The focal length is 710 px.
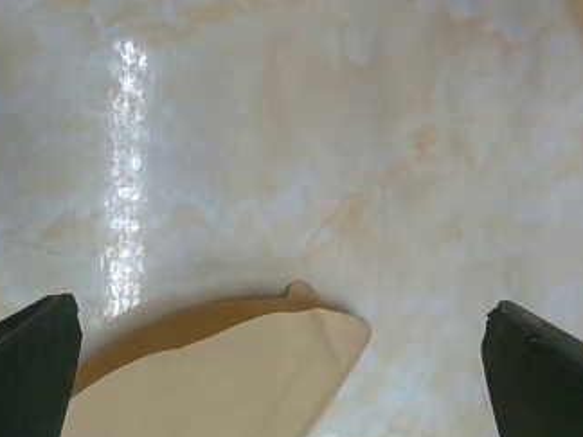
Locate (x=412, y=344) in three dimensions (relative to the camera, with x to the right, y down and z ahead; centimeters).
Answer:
(5.7, 5.9, 33.2)

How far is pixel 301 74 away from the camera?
260 millimetres

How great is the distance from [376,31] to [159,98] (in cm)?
9.5

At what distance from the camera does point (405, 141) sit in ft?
0.98

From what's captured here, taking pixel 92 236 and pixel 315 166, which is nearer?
pixel 92 236

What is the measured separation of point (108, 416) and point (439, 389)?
0.589 ft

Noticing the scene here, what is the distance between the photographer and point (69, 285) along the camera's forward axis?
0.23m

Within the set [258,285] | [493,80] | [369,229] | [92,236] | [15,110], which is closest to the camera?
[15,110]

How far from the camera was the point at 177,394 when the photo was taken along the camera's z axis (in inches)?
9.73

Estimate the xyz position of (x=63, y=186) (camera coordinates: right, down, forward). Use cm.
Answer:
(-7.2, -1.0, 22.0)

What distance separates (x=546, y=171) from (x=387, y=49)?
127 millimetres

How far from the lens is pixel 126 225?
0.23m

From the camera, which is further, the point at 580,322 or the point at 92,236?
the point at 580,322

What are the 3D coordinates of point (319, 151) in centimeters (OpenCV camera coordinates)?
(1.1, -2.6, 27.4)

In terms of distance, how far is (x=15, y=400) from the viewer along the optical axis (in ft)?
0.37

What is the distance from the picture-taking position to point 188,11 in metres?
0.23

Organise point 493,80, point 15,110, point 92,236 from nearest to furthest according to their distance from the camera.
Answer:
point 15,110, point 92,236, point 493,80

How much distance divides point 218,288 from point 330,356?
0.06m

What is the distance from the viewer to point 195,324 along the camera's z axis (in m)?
0.25

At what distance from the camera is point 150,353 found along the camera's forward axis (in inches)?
9.23

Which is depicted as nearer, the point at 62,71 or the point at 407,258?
the point at 62,71

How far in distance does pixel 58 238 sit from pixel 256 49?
0.307 ft

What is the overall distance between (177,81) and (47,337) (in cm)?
12.4
